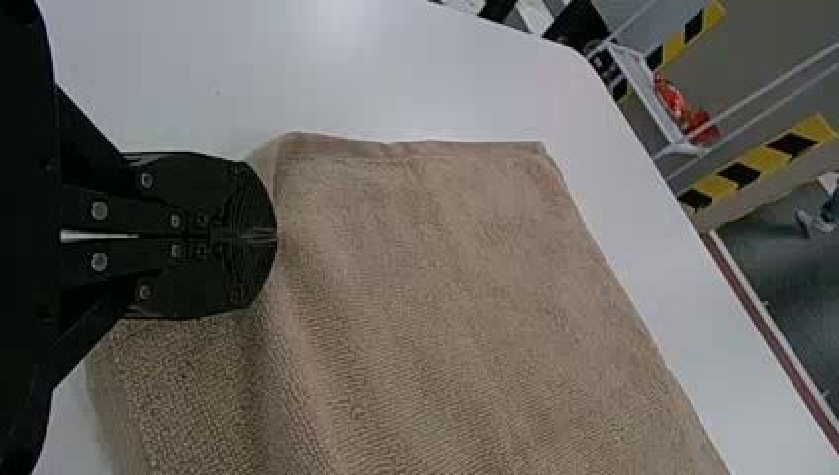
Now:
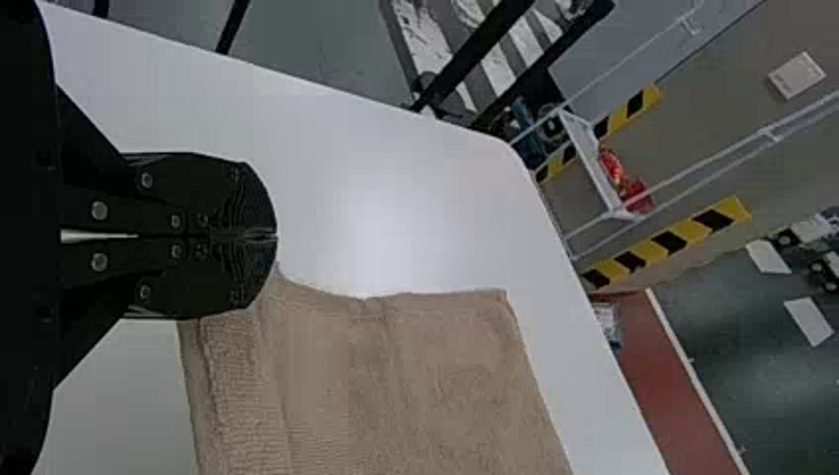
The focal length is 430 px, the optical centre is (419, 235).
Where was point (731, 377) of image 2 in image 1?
[812, 323]
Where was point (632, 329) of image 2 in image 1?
hidden
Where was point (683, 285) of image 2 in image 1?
[754, 226]
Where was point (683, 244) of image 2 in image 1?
[756, 175]
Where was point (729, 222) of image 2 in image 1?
[811, 145]
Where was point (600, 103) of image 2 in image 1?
[652, 33]
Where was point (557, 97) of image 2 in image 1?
[602, 32]
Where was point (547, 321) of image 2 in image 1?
[640, 226]
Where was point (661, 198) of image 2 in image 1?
[730, 127]
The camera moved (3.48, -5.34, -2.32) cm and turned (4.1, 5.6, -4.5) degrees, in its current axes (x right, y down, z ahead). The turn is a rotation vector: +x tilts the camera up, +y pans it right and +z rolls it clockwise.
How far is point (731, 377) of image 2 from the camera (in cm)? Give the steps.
In image 1: (812, 323)
Lens distortion: small
Without the rotation = (812, 323) rotated by (-4.1, -5.6, 4.5) degrees = (739, 375)
Parallax in x = 739 − 731 = 8 px, too small to triangulate
Estimated depth ≈ 292.6 cm
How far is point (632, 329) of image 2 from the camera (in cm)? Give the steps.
In image 1: hidden, so can't triangulate
Estimated depth ≈ 237.2 cm
